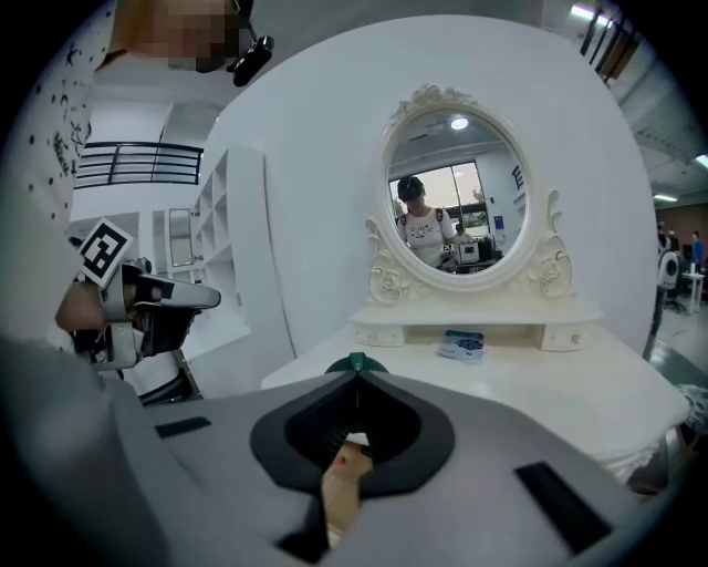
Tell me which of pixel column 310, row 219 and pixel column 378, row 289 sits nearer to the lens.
Pixel column 378, row 289
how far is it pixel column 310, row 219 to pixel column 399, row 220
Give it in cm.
45.2 centimeters
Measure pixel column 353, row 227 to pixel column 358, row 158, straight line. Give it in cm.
28.8 centimeters
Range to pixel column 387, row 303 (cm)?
58.9 centimeters
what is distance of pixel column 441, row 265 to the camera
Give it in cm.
50.0 centimeters
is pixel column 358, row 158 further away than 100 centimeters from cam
No
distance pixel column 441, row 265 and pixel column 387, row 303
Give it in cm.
22.7 centimeters
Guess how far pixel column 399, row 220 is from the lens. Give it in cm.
53.9 centimeters
